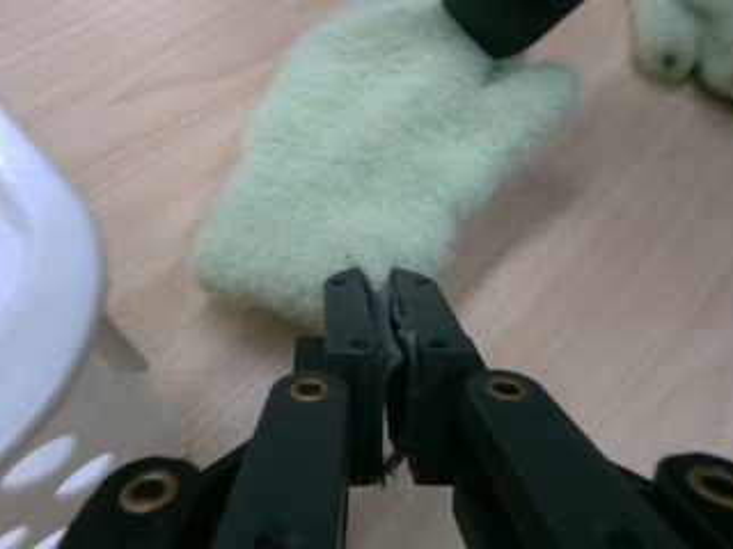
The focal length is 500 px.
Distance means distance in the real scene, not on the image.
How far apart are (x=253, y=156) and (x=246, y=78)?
6.4 centimetres

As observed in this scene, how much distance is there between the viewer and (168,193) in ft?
0.494

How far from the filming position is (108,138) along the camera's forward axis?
0.160 m

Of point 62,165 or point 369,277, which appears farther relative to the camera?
point 62,165

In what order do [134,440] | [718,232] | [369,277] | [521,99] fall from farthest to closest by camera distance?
1. [718,232]
2. [521,99]
3. [369,277]
4. [134,440]

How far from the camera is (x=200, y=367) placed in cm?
12.4

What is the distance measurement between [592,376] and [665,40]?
5.52 inches

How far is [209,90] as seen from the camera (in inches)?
6.87

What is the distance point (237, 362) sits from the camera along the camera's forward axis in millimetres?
126

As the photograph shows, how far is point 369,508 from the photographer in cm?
11.0

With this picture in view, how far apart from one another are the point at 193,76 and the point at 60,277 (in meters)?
0.158

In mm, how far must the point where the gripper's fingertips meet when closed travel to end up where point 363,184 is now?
30

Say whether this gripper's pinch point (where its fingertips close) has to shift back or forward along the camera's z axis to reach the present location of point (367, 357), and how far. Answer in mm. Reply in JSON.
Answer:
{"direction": "back", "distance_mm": 41}

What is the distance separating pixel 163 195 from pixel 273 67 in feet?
0.222

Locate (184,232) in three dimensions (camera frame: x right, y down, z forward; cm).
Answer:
(-5.4, -1.3, 14.4)

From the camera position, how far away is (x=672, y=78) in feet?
0.618

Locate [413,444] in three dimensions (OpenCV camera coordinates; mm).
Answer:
(7, 25, 74)

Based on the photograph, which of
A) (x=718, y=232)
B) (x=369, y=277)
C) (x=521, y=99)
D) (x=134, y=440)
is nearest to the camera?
(x=134, y=440)

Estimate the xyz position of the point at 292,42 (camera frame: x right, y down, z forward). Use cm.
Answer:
(-2.9, -9.0, 19.0)

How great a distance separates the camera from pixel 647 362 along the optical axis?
5.25 inches

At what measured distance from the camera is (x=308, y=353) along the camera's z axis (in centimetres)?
8.5

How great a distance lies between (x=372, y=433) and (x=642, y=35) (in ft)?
0.656

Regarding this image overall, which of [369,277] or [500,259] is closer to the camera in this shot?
[369,277]

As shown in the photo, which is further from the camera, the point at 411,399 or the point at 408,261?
the point at 408,261

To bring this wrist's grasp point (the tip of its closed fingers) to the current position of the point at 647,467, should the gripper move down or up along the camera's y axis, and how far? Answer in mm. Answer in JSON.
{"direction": "down", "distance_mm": 38}

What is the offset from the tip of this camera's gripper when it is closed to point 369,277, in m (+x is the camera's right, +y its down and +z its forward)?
(-0.002, -0.007, -0.011)

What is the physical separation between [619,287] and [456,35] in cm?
8.2
